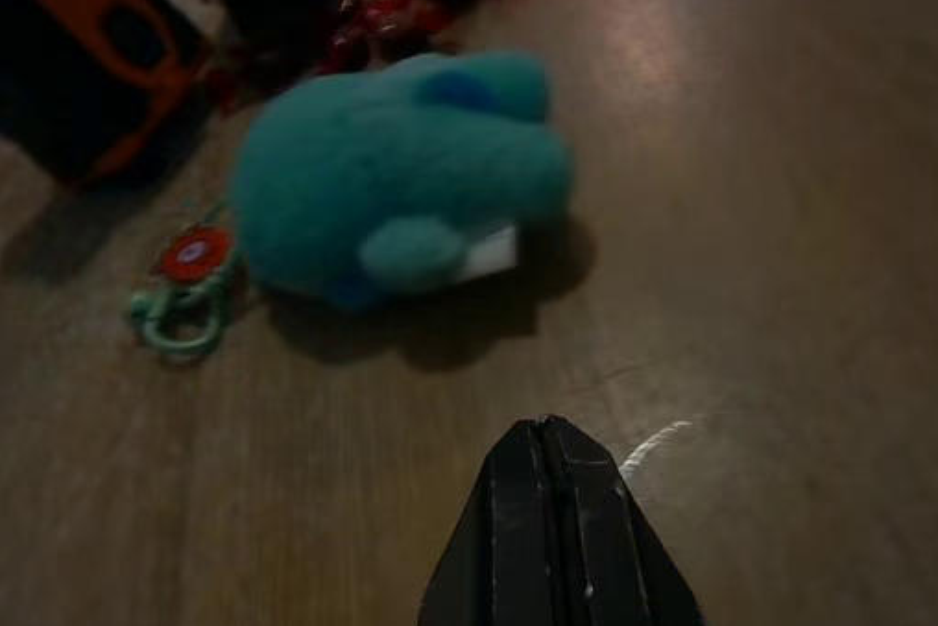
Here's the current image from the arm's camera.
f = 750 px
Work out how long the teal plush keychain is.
~0.089 m
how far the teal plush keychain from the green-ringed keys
~0.091 m
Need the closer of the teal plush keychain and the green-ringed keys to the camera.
The teal plush keychain
